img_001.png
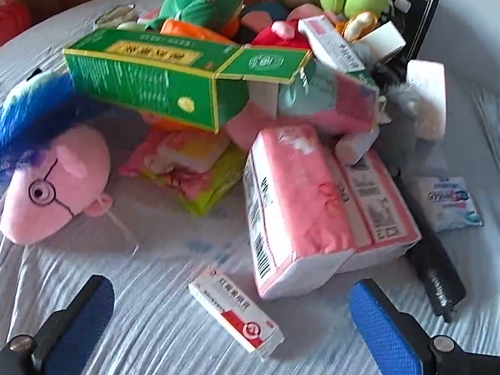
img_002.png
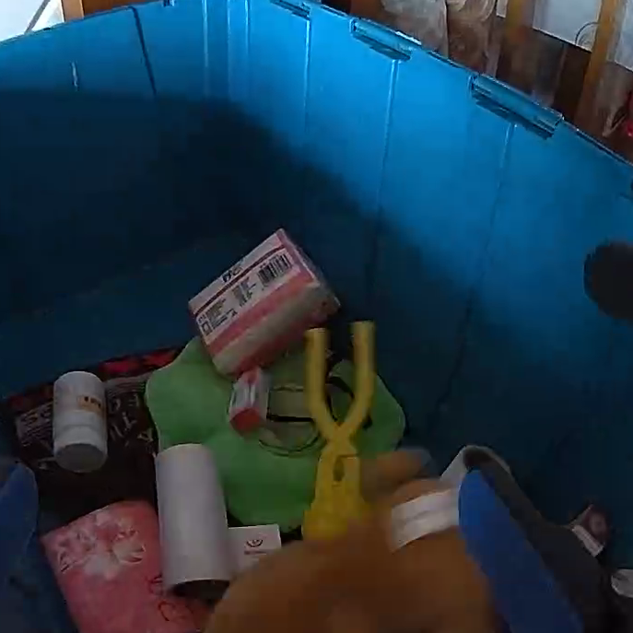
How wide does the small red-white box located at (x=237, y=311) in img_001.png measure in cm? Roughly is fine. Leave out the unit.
3

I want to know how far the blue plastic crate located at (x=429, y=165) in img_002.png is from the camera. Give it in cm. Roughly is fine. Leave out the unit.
35

